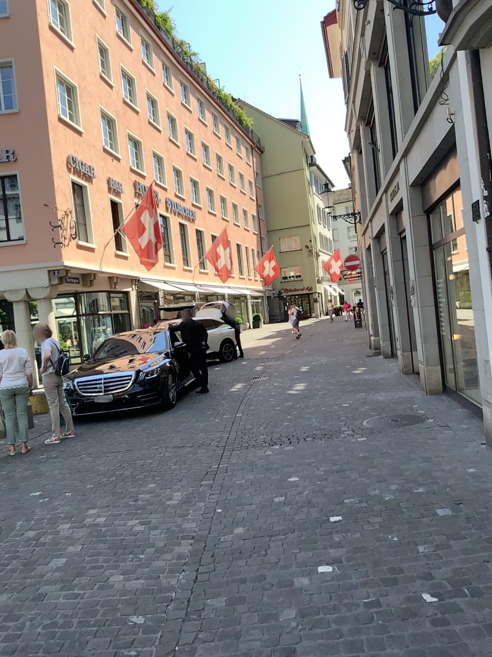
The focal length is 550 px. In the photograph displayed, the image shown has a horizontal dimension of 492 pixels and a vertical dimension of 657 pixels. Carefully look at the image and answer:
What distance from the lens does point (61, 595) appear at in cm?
310

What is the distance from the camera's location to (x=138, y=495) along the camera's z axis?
4.75 metres

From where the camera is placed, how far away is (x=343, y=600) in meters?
2.72

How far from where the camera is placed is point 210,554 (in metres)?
3.46

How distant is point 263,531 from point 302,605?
1.01 m

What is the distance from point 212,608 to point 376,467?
7.87ft

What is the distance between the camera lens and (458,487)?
162 inches

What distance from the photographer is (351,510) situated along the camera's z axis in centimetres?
391

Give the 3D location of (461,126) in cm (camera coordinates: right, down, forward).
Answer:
(177, -166, 453)

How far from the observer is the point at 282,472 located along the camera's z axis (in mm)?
4965

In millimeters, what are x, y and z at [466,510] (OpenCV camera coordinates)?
(1471, 1232, 3676)

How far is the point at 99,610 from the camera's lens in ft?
9.50

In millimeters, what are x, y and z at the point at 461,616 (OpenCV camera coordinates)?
(962, 1298, 2463)

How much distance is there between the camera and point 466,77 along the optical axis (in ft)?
14.3
